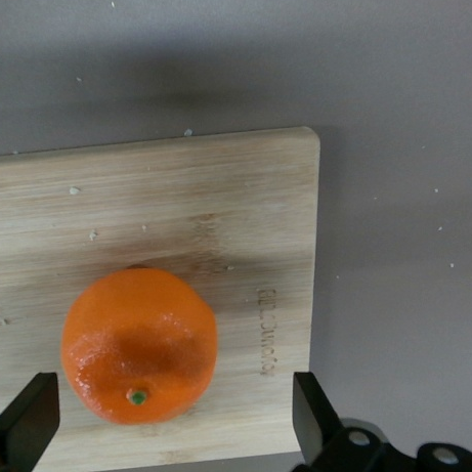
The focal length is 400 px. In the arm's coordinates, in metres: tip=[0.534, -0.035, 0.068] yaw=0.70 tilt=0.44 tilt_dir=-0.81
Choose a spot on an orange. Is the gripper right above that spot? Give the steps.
Orange: pixel (139, 360)
Spot straight below the gripper: (177, 371)
Offset right in the picture ≈ -0.015 m
Offset up in the picture ≈ 0.006 m
Picture right, in the arm's axes = (cos(yaw), sin(yaw)) = (cos(0.70), sin(0.70)) = (0.765, 0.644)
Picture up, in the arm's axes = (-sin(yaw), cos(yaw)) = (-0.644, 0.765)
Move = offset right × picture right + offset up × picture up = -0.015 × (0.765, 0.644) + 0.006 × (-0.644, 0.765) = (-0.015, -0.005) m
Target = tip + move = (0.534, -0.035) + (-0.015, -0.005) = (0.519, -0.040) m
Distance to move = √((-0.015)² + (-0.005)²) = 0.016 m
Lined up (within 0.02 m)? 0.016 < 0.02, so yes
